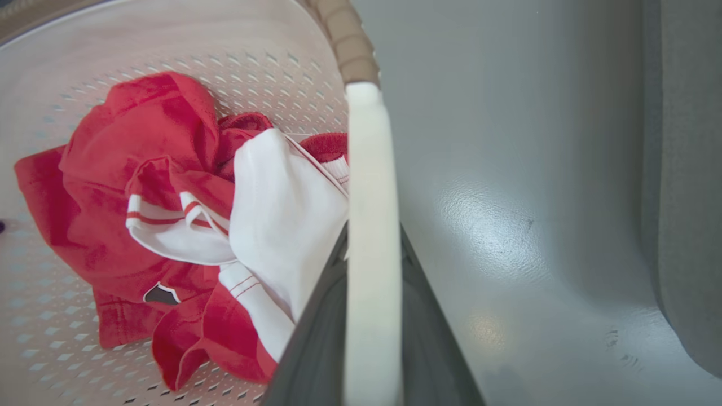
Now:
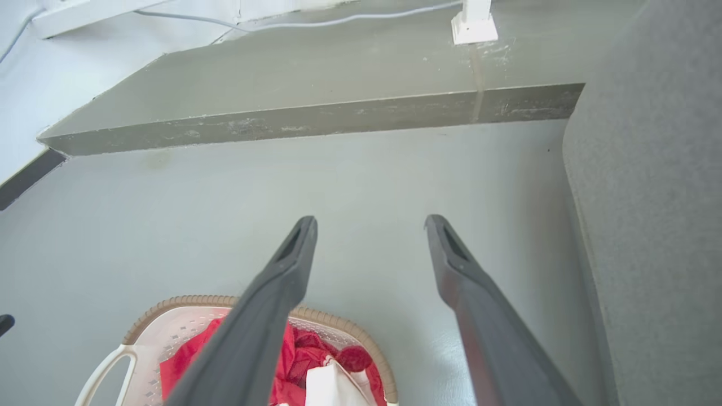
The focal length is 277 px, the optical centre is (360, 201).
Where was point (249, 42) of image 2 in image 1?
out of view
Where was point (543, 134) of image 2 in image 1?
out of view
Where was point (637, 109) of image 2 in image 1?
out of view
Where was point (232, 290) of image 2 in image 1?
hidden
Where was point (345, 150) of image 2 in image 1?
out of view
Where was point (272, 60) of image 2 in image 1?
out of view
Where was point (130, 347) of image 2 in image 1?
out of view
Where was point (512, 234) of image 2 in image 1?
out of view
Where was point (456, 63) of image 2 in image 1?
out of view
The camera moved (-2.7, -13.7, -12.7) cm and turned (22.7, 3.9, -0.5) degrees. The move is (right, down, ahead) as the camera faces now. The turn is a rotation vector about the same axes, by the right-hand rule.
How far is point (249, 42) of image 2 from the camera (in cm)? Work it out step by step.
Match in image 1: out of view, so can't triangulate
Depth by eye ≈ 62.3 cm
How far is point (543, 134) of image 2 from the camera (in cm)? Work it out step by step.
Match in image 1: out of view, so can't triangulate
Depth by eye ≈ 43.8 cm
